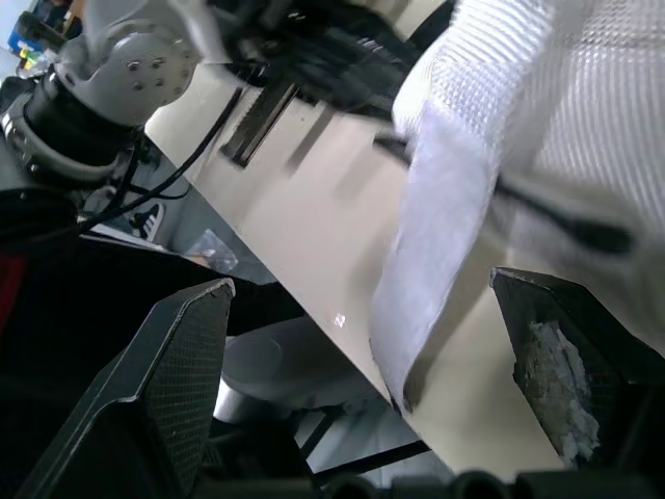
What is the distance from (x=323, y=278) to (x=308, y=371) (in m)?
0.186

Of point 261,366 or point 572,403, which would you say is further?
point 261,366

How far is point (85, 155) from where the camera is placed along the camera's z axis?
0.247 metres

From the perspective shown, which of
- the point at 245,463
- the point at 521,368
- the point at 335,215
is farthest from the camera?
the point at 245,463

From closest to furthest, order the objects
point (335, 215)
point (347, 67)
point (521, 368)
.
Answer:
point (521, 368) → point (347, 67) → point (335, 215)

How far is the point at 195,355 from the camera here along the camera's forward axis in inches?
3.07

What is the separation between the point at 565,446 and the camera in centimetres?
7.1

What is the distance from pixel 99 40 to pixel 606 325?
9.21 inches

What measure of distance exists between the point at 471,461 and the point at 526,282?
0.237ft

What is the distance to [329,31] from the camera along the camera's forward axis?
0.141 meters

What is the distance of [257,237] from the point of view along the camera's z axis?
0.813 ft

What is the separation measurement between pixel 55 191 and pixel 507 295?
276 millimetres

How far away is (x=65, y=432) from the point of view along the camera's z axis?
5.7 centimetres

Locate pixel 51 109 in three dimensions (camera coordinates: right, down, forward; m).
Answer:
(-0.156, -0.079, 0.221)

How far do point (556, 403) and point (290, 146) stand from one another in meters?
0.229

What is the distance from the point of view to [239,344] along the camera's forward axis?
1.205 ft

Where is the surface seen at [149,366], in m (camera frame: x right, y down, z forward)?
(-0.029, 0.018, 0.063)

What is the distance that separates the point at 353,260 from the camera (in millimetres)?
199

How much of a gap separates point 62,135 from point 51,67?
0.036 meters

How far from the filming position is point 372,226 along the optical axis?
0.201m

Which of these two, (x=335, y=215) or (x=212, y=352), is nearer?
(x=212, y=352)

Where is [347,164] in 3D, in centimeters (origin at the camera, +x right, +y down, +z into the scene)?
(0.7, -4.9, 23.1)

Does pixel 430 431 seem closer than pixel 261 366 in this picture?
Yes
